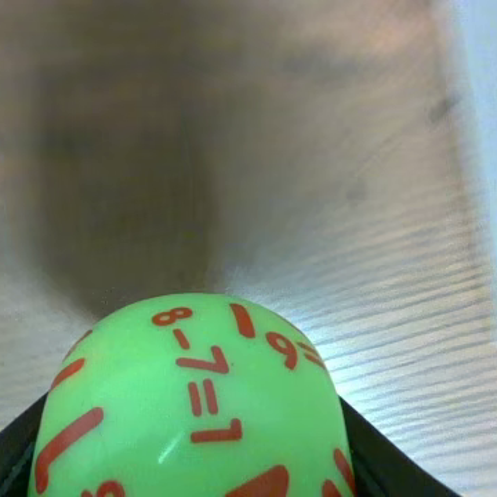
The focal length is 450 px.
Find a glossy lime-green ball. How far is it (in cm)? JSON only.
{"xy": [191, 413], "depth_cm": 6.0}
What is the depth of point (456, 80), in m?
0.145
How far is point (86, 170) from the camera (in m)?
0.145
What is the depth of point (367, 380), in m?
0.155
